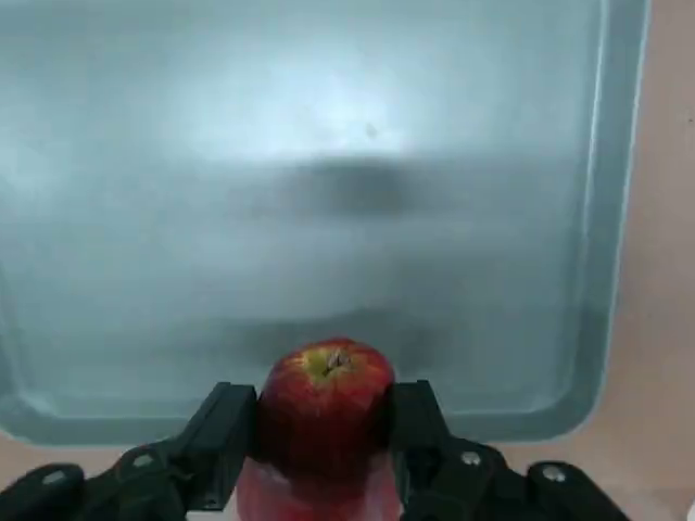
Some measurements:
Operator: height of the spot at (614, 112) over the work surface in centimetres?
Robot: It's 0.0 centimetres up.
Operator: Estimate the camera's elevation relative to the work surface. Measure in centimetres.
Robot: The camera is at 21.7 centimetres.
